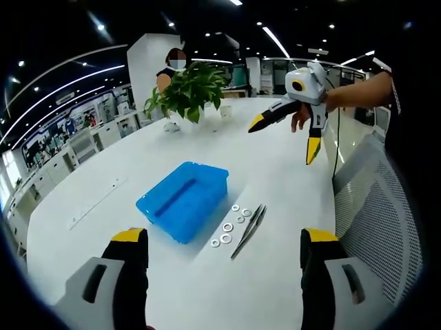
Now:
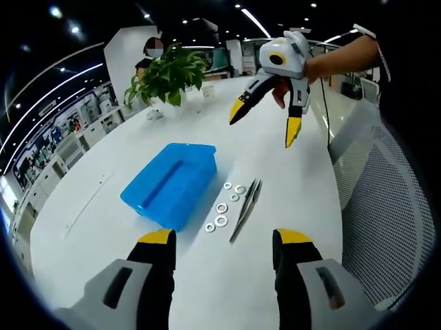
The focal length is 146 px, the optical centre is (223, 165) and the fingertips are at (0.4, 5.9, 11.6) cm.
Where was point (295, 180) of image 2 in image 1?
[298, 207]
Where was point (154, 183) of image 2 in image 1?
[168, 196]
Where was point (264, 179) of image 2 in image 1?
[268, 205]
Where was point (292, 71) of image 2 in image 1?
[310, 97]
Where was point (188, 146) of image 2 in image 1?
[203, 166]
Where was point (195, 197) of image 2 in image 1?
[204, 214]
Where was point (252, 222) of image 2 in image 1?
[253, 242]
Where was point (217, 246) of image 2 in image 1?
[220, 260]
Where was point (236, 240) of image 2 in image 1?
[237, 257]
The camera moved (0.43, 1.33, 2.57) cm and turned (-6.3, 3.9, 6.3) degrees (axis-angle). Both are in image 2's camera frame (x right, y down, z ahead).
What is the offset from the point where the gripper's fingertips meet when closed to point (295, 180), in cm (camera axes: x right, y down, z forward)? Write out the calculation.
Match in image 1: (298, 207)
Lens distortion: too large to triangulate
Estimated depth ≈ 24.0 cm
Right of the camera ≈ 13.2 cm
Down from the camera ≈ 2.7 cm
Offset = (right, down, depth) - fingertips = (13.2, 2.7, 24.0) - (0.4, 5.9, 11.6) = (12.8, -3.2, 12.4) cm
Is that point where the fingertips would close? no
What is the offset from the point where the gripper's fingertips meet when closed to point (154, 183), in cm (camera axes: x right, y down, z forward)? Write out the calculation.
Match in image 1: (168, 196)
Lens distortion: small
Without the rotation = (168, 196) rotated by (6.3, -3.9, -6.3) degrees = (160, 187)
Disparity in x = 160 - 154 = 6 px, too small to triangulate
Estimated depth ≈ 27.7 cm
Right of the camera ≈ -14.2 cm
Down from the camera ≈ 3.6 cm
Offset = (right, down, depth) - fingertips = (-14.2, 3.6, 27.7) - (0.4, 5.9, 11.6) = (-14.6, -2.3, 16.1) cm
Is that point where the fingertips would close? no
